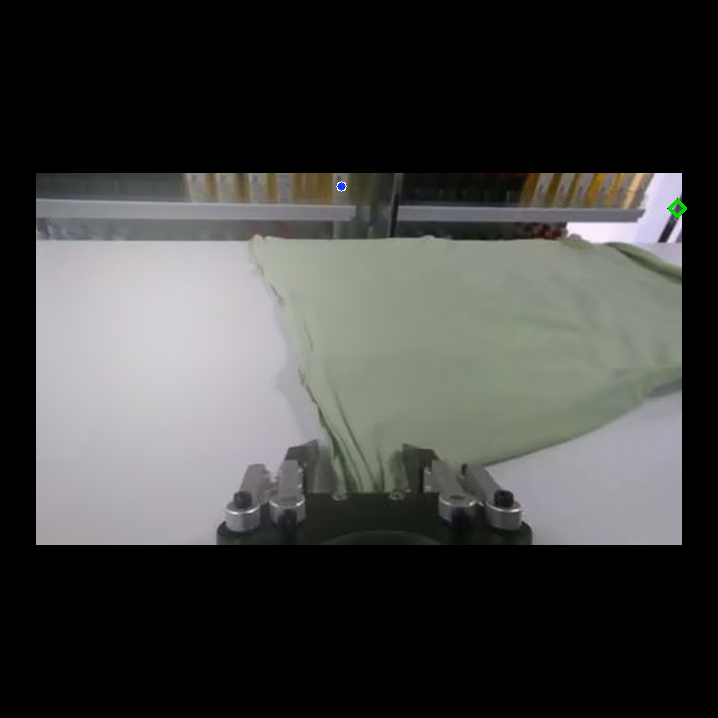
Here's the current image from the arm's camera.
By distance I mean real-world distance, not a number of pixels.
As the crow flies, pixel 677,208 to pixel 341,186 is 98 centimeters.
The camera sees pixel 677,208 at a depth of 119 centimeters.
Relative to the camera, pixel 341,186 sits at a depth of 103 centimeters.
